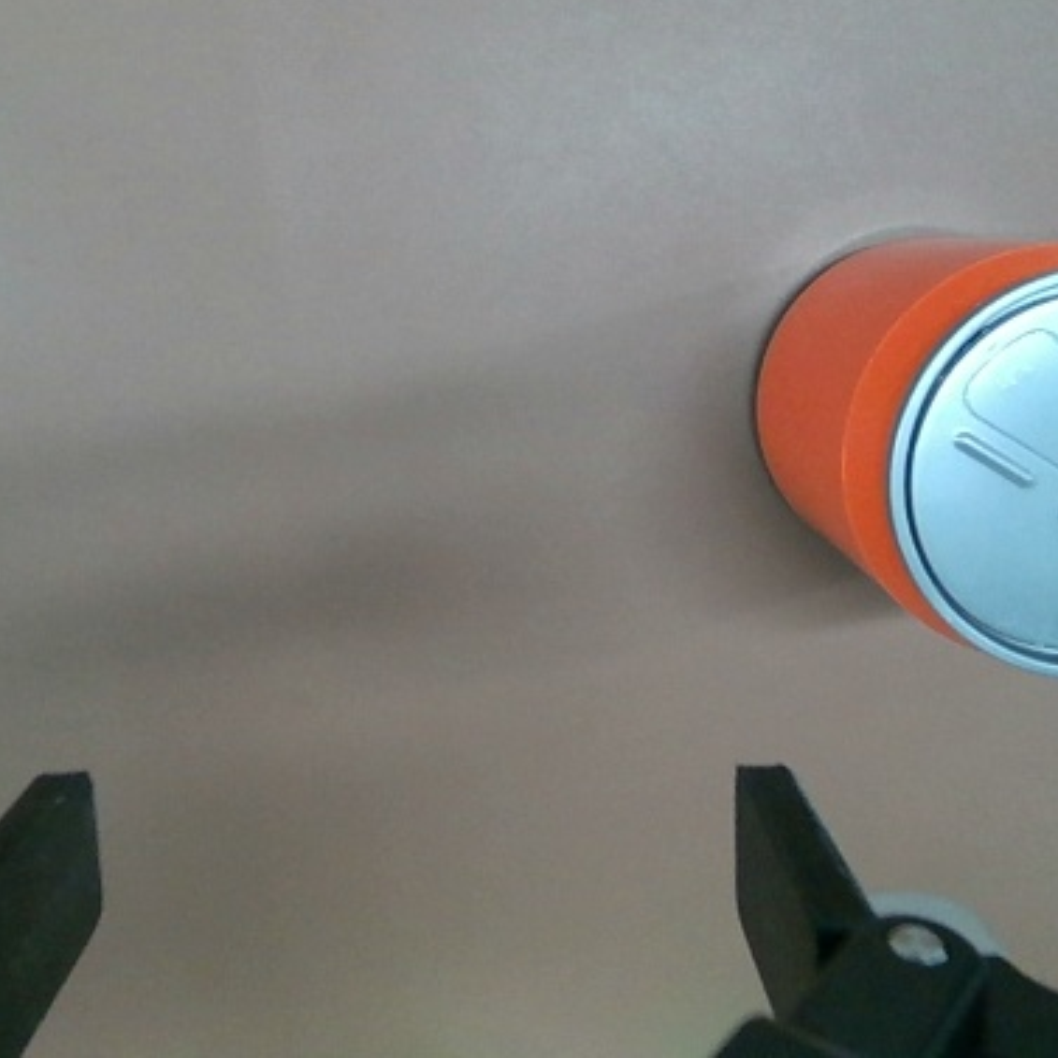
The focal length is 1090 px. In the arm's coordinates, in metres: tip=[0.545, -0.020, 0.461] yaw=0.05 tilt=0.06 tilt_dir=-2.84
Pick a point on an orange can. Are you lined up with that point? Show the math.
Orange can: at (1053, 439)
Spot straight below the gripper: (506, 387)
Offset right in the picture: about 0.219 m
Offset up in the picture: about 0.005 m (as if seen from straight overhead; perspective puts the point's pixel below the landing spot)
Picture right, in the arm's axes = (cos(yaw), sin(yaw)) = (cos(0.05), sin(0.05)) = (0.999, 0.050)
Picture up, in the arm's axes = (-sin(yaw), cos(yaw)) = (-0.050, 0.999)
Move = offset right * picture right + offset up * picture up = 0.219 * (0.999, 0.050) + 0.005 * (-0.050, 0.999) = (0.219, 0.016) m
Target = tip + move = (0.545, -0.020) + (0.219, 0.016) = (0.764, -0.004) m
Distance to move = sqrt(0.219^2 + 0.016^2) = 0.220 m
Lined up (within 0.02 m)? 0.220 >= 0.02, so no
